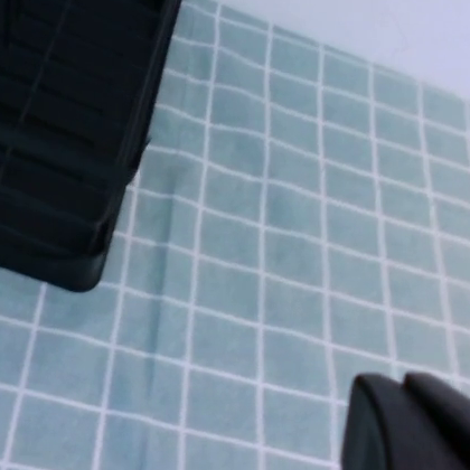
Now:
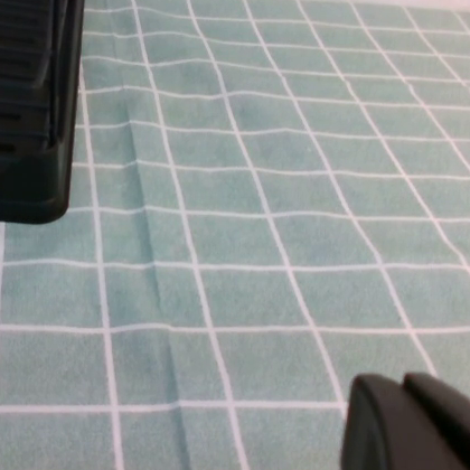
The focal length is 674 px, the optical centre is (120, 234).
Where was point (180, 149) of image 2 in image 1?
[208, 235]
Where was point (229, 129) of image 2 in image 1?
[257, 220]
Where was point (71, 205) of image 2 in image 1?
[103, 278]
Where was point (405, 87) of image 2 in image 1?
[428, 206]
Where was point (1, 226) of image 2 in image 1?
[43, 287]
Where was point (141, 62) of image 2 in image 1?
[203, 119]
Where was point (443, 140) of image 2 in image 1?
[436, 277]
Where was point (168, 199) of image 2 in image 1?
[183, 291]
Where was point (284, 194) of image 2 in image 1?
[281, 305]
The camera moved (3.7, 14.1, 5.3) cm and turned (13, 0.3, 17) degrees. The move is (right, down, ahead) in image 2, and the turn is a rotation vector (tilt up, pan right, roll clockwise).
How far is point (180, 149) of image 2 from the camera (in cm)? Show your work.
Match in image 1: (208, 235)
Lens distortion: small
Corrected for the turn = (208, 235) rotated by (-13, -0.3, -17) degrees = (226, 362)
Shift in y = 362 - 149 = 213 px
Pixels from centre = 362 - 234 = 128 px
Depth = (focal length * move down - pixels from centre * move ahead) / shift = (674 * 14.1 - 128 * 5.3) / 213 = (9503.4 - 678.4) / 213 = 8825 / 213 = 41.4 cm
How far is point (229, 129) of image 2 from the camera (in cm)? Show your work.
Match in image 1: (257, 220)
Lens distortion: small
Corrected for the turn = (257, 220) rotated by (-13, -0.3, -17) degrees = (268, 333)
Shift in y = 333 - 129 = 204 px
Pixels from centre = 333 - 234 = 99 px
Depth = (focal length * move down - pixels from centre * move ahead) / shift = (674 * 14.1 - 99 * 5.3) / 204 = (9503.4 - 524.7) / 204 = 8978.7 / 204 = 44.0 cm
